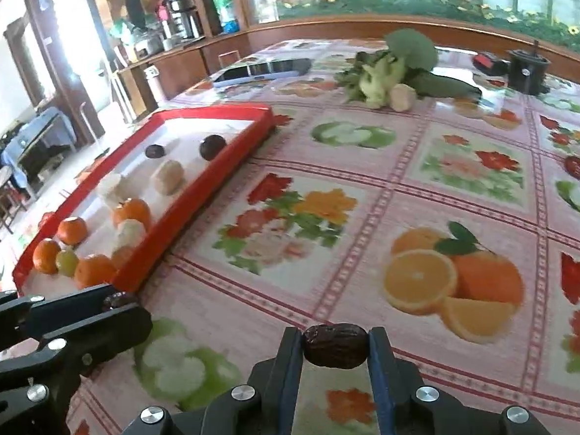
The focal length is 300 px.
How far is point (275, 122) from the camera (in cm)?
31.6
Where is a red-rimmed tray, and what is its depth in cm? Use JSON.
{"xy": [200, 186], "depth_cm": 21.7}
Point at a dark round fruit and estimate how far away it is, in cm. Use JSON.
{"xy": [339, 346], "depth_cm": 11.2}
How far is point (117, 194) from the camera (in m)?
0.241
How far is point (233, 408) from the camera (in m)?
0.071
